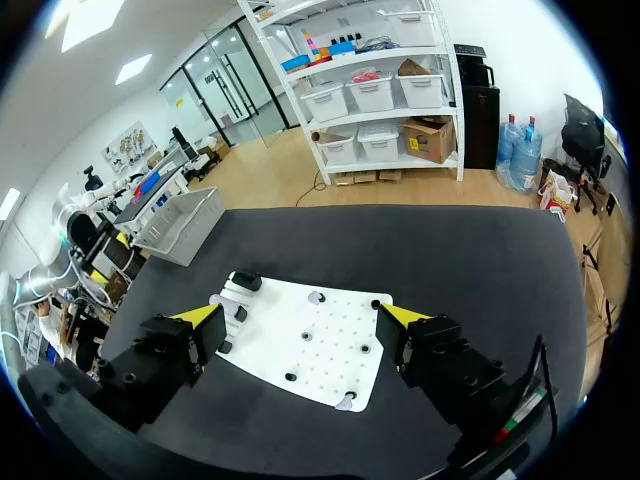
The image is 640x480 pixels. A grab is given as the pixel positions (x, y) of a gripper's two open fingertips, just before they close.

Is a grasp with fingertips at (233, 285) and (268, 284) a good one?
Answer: Yes

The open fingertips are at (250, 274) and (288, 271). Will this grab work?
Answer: No

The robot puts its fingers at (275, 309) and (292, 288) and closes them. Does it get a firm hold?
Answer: No

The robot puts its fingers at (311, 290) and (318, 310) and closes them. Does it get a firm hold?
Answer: Yes

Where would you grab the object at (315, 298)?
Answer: [[302, 313], [331, 285]]

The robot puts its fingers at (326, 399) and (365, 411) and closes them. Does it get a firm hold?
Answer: Yes

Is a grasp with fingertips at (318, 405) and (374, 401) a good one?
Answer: Yes

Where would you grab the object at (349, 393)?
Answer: [[334, 394], [363, 406]]

